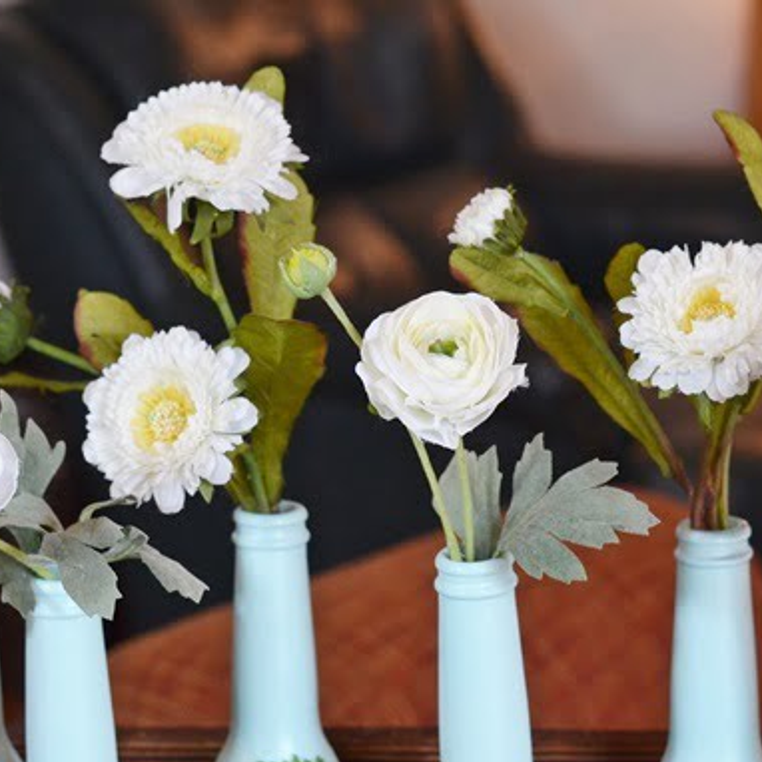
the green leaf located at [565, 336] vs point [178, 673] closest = green leaf located at [565, 336]
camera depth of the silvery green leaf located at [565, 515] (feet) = 4
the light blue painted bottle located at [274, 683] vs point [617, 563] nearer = light blue painted bottle located at [274, 683]
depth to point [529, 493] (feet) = 4
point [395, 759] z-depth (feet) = 5
